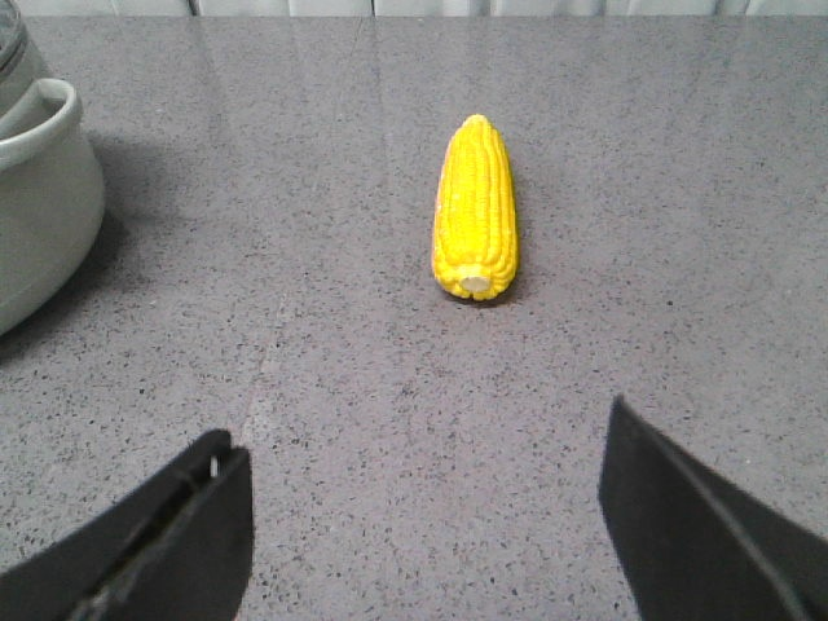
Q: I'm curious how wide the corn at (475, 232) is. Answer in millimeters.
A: approx. 48 mm
